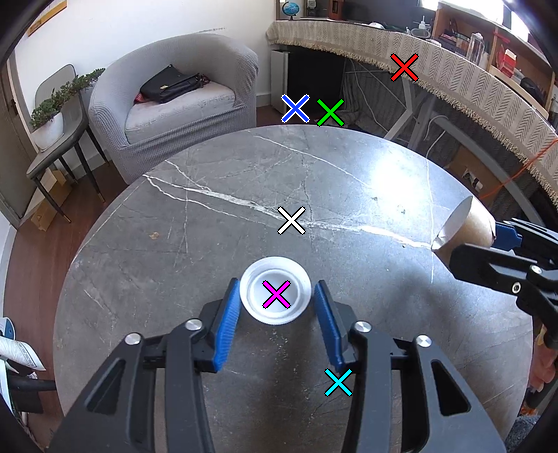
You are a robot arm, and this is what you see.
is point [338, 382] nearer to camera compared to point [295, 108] yep
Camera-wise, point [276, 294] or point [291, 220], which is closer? point [276, 294]
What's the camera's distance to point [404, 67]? about 49.9 cm
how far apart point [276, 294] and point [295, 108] about 148.5 cm
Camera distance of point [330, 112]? about 135.5 cm
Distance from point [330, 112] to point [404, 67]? about 90.1 cm
